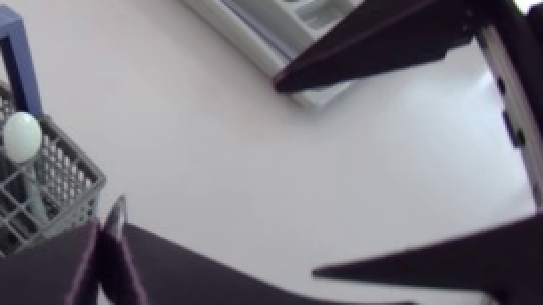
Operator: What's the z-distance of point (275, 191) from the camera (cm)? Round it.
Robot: 45 centimetres
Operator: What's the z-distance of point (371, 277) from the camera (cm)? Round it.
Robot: 14 centimetres
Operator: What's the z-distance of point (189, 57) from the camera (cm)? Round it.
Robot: 51 centimetres
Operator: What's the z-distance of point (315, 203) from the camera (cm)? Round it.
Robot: 46 centimetres
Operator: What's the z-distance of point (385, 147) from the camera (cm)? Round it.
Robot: 54 centimetres
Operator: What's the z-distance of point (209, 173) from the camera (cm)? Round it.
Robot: 43 centimetres
